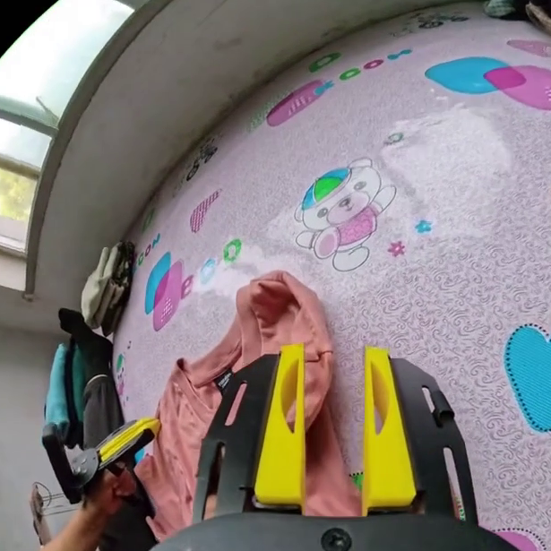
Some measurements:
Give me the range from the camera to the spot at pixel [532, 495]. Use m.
~0.058 m.
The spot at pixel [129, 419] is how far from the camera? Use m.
~0.526 m.
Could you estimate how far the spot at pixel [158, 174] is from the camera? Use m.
~0.924 m.
